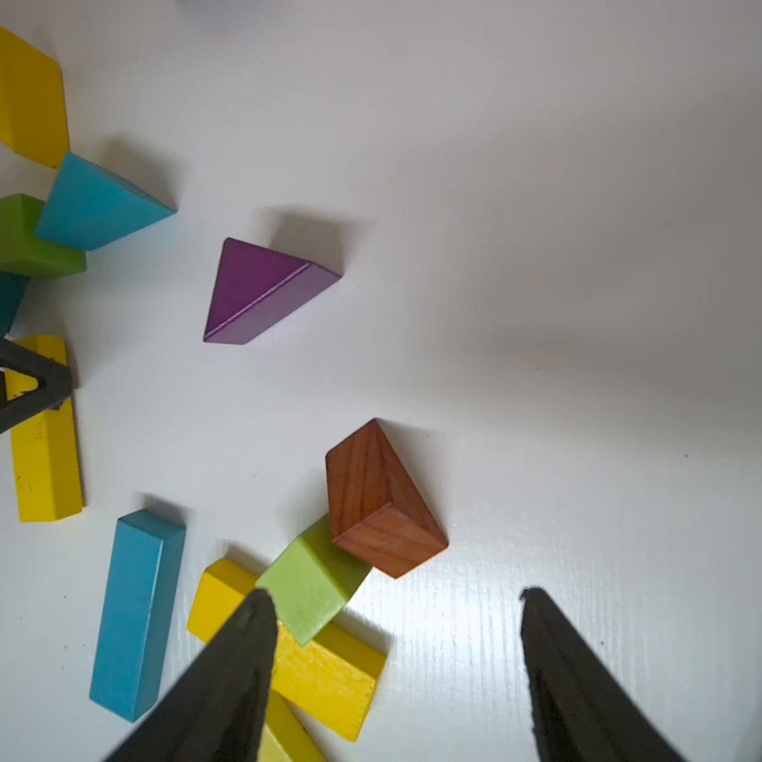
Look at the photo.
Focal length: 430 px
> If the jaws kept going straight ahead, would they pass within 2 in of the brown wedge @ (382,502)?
Yes.
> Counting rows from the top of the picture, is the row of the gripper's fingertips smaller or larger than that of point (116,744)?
Smaller.
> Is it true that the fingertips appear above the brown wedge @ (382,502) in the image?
No.
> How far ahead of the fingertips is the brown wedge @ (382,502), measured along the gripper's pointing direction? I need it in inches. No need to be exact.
2 in forward.
